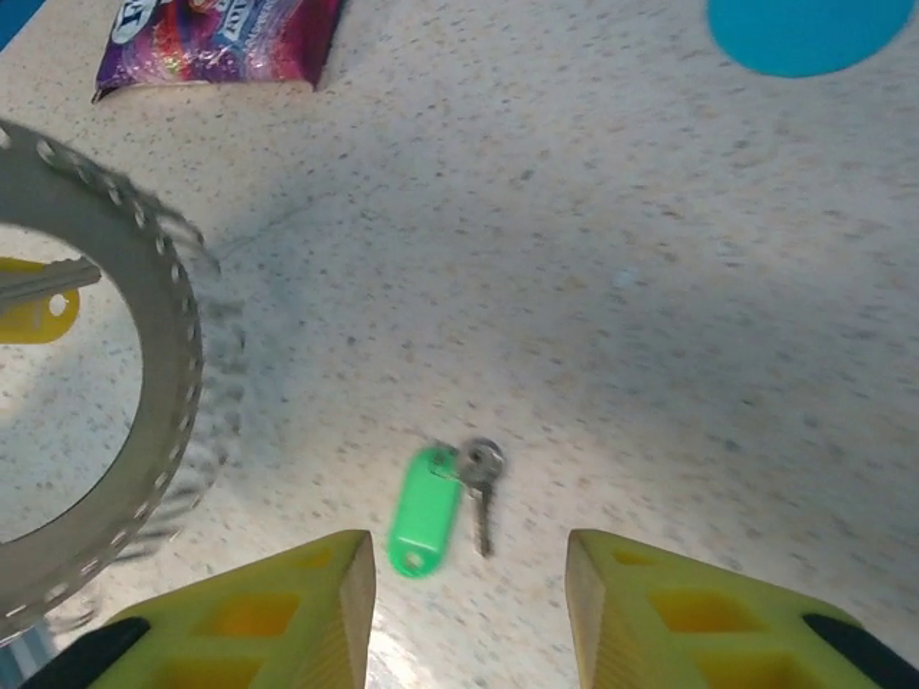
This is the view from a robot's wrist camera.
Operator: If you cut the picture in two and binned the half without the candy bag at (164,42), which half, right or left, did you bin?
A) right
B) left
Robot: A) right
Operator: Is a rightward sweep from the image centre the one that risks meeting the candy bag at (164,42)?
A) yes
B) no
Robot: B) no
